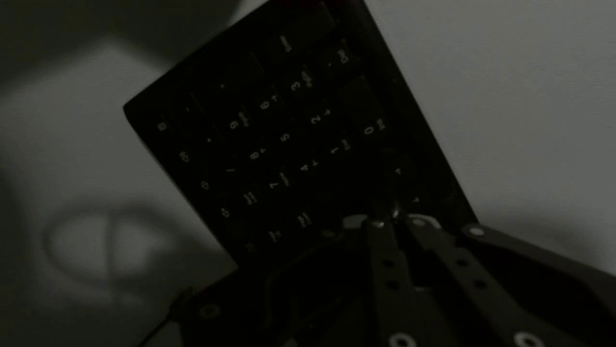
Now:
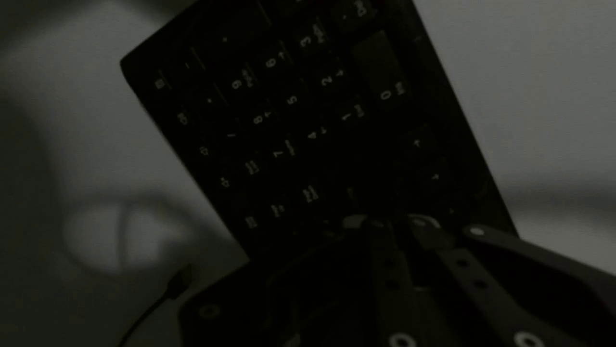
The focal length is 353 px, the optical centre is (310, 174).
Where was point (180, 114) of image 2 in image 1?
[181, 153]
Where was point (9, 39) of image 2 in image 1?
[10, 84]
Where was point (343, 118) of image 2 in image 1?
[332, 152]
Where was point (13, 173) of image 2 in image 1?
[12, 208]
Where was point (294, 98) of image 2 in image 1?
[287, 135]
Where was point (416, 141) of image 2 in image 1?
[397, 170]
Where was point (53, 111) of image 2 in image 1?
[53, 149]
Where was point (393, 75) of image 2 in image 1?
[374, 113]
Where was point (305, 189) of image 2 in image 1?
[299, 215]
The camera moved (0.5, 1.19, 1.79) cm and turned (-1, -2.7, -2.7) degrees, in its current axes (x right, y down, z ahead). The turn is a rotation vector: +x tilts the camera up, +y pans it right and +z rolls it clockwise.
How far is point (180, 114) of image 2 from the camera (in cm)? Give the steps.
Same point in image 1: (181, 153)
Lens distortion: small
With the camera's turn undone = (181, 153) rotated by (1, 2.7, 2.7) degrees = (201, 142)
Disparity in y = 142 - 114 = 28 px
Pixels from centre = 142 - 174 = -32 px
Depth = (focal length * move down - pixels from centre * move ahead) / disparity = (353 * 1.19 - (-32) * 1.79) / 28 = (420.07 - (-57.28)) / 28 = 477.35 / 28 = 17.0 cm
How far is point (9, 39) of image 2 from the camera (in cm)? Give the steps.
Same point in image 1: (10, 84)
Lens distortion: small
With the camera's turn undone = (10, 84) rotated by (1, 2.7, 2.7) degrees = (41, 68)
Disparity in x = 41 - 9 = 32 px
Pixels from centre = 41 - 310 = -269 px
Depth = (focal length * move right - pixels from centre * move ahead) / disparity = (353 * 0.5 - (-269) * 1.79) / 32 = (176.5 - (-481.51)) / 32 = 658.01 / 32 = 20.6 cm
